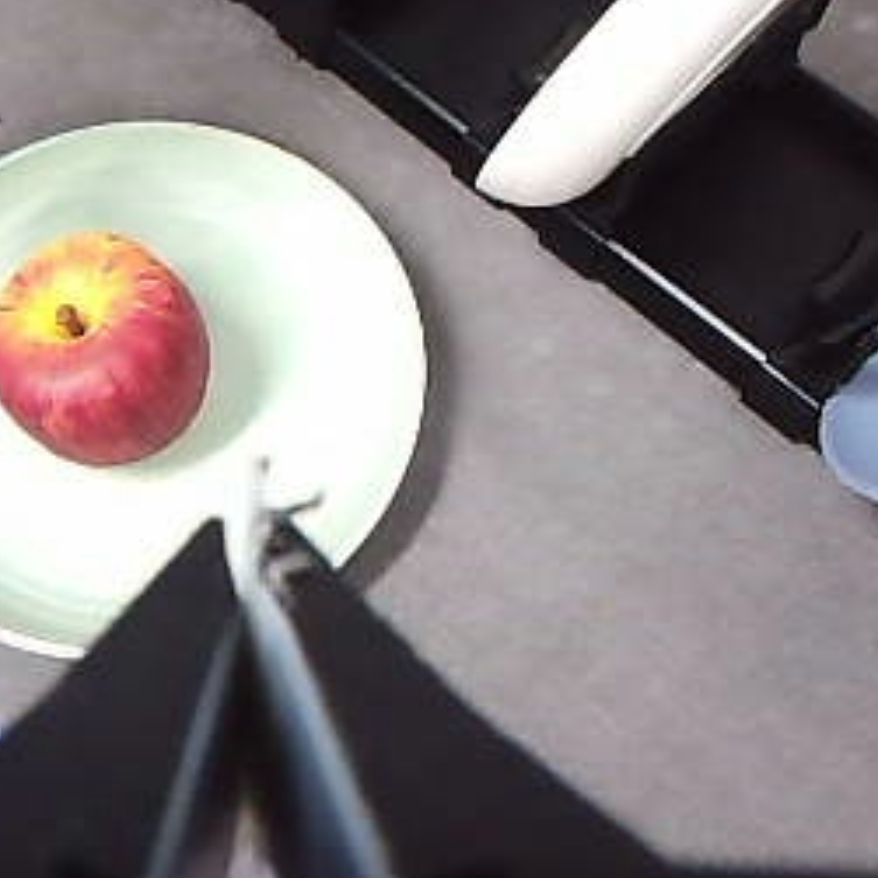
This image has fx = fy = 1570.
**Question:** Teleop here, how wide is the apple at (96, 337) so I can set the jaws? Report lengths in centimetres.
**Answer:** 7.5

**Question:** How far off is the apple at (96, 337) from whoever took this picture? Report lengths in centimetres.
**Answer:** 49.3

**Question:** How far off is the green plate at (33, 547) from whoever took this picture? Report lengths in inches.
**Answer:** 20.4

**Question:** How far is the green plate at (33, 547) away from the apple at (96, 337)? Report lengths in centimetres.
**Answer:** 7.8

